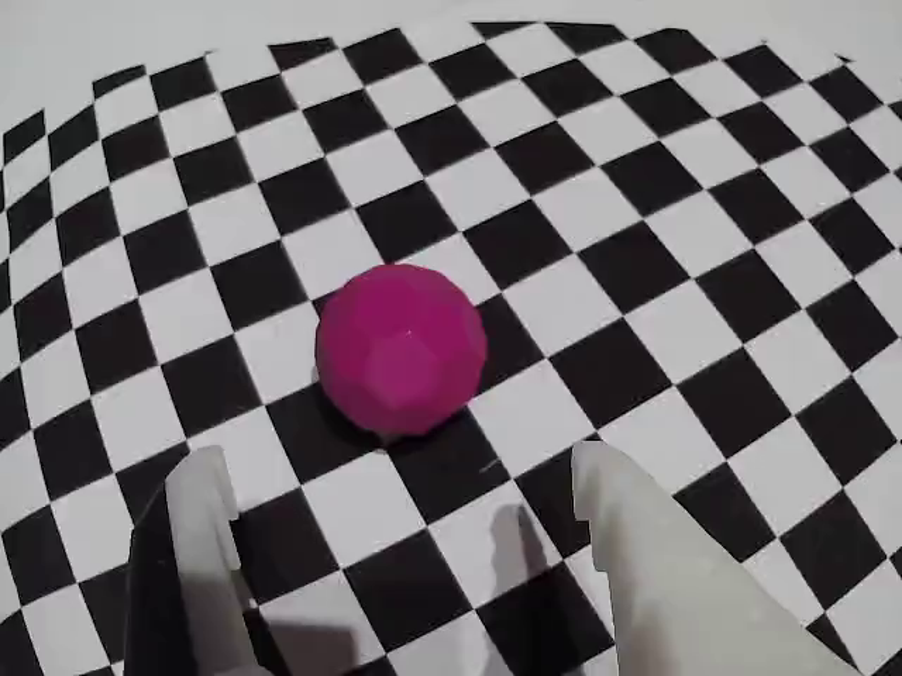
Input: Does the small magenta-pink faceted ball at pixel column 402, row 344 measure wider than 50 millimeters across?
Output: no
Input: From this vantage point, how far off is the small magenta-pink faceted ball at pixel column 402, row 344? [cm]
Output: 14 centimeters
